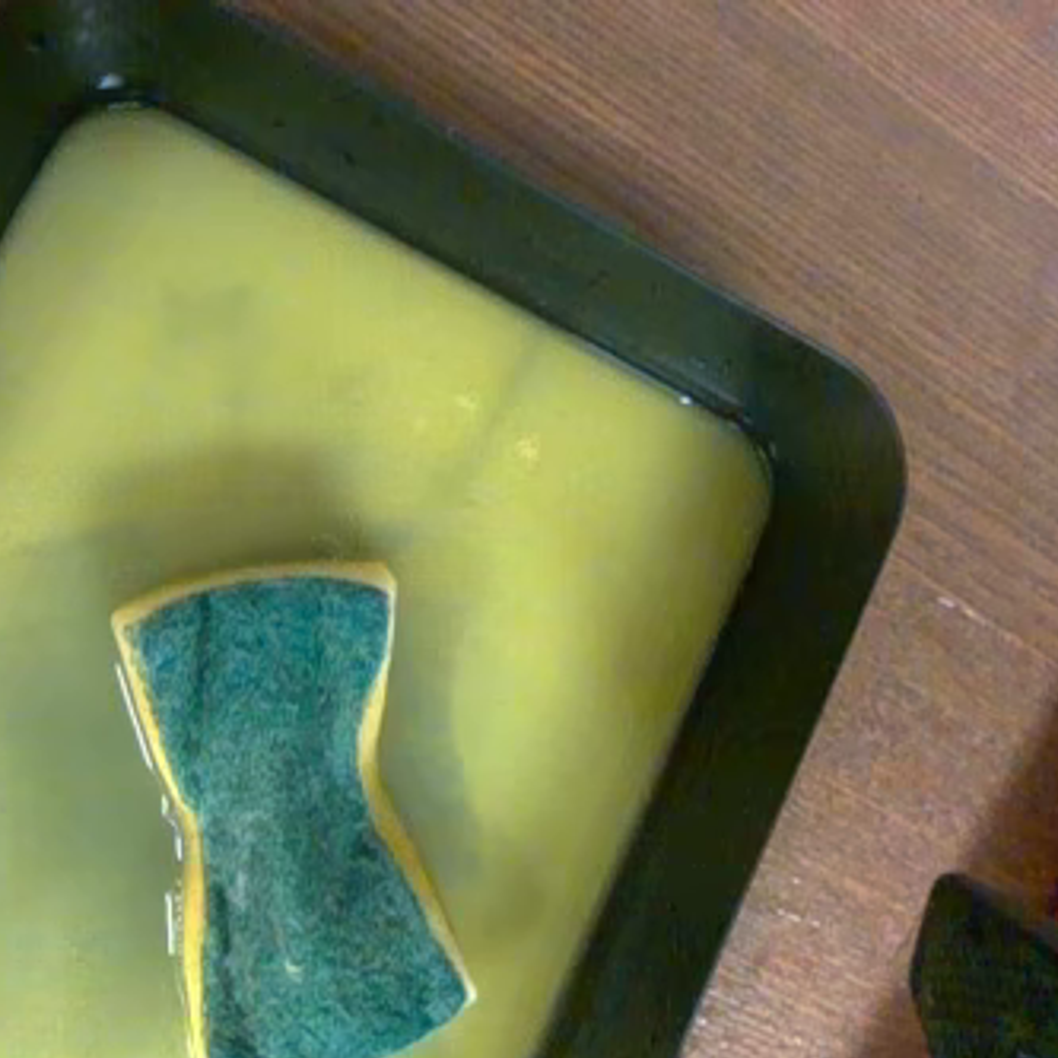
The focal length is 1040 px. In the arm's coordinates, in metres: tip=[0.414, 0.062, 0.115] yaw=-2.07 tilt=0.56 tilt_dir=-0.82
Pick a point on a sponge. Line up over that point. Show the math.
Sponge: pixel (319, 957)
Spot straight below the gripper: (312, 797)
Error right in the image ≈ 0.001 m
Error up in the image ≈ -0.028 m
Image right, in the arm's axes = (cos(yaw), sin(yaw)) = (cos(-2.07), sin(-2.07)) = (-0.479, -0.878)
Image up, in the arm's axes = (-sin(yaw), cos(yaw)) = (0.878, -0.479)
Move = error right * image right + error up * image up = 0.001 * (-0.479, -0.878) + (-0.028) * (0.878, -0.479) = (-0.025, 0.013) m
Goal = tip + move = (0.414, 0.062) + (-0.025, 0.013) = (0.389, 0.075) m
Length of the move = sqrt((-0.025)^2 + 0.013^2) = 0.028 m
Lined up to begin with (within 0.02 m)? 0.028 >= 0.02, so no
